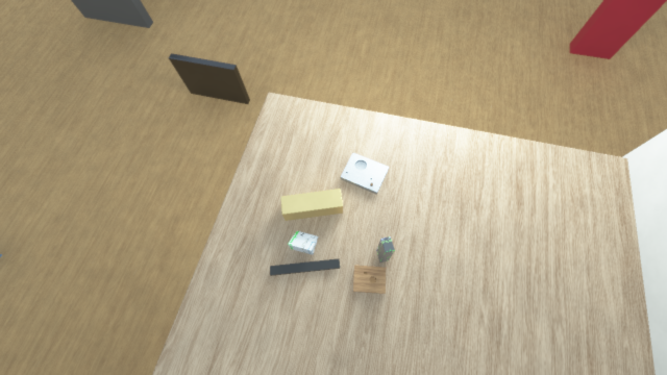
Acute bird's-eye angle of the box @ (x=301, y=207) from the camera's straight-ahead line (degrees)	86
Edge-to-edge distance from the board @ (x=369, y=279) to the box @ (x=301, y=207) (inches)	4.7
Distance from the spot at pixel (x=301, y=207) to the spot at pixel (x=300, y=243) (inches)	3.0
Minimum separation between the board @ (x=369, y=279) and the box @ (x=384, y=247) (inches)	0.4
